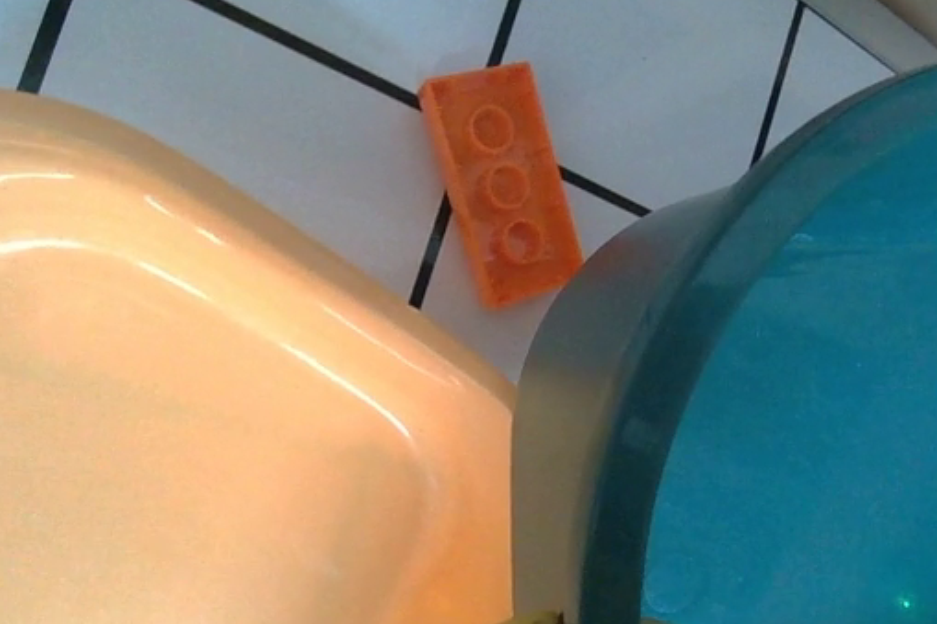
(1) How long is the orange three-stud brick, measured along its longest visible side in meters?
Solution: About 0.064 metres
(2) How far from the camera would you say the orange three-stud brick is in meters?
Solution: About 0.207 metres
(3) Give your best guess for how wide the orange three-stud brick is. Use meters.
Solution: About 0.033 metres
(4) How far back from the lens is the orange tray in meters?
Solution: About 0.187 metres
